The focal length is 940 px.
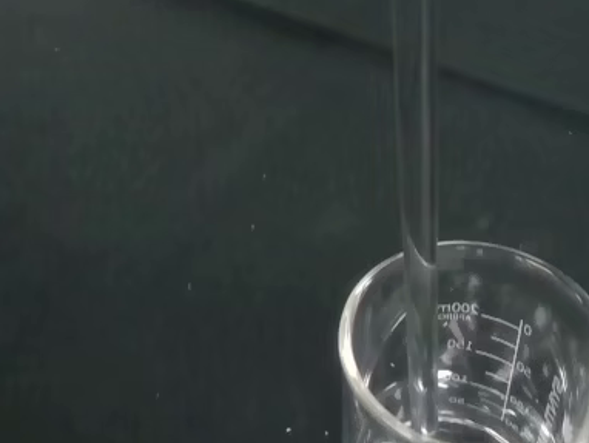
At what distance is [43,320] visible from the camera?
36.8 cm

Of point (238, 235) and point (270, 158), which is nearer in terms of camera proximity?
point (238, 235)

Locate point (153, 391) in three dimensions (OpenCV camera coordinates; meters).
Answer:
(-0.051, 0.062, 0.344)

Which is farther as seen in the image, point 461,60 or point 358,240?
point 461,60

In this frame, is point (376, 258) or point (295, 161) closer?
point (376, 258)

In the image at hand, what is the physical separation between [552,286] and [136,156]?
0.764 feet

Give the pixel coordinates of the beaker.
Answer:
(475, 406)

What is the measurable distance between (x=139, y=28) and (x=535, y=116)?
0.21 metres

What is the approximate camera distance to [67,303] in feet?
1.22

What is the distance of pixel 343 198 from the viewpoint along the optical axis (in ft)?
1.35

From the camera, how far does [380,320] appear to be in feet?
0.86

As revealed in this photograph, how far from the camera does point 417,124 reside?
0.44m

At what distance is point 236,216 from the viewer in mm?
404

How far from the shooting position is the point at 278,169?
0.42 m

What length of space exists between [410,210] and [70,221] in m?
0.15

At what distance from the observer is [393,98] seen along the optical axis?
0.46m

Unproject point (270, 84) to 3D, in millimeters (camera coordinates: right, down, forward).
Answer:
(-12, -69, 468)
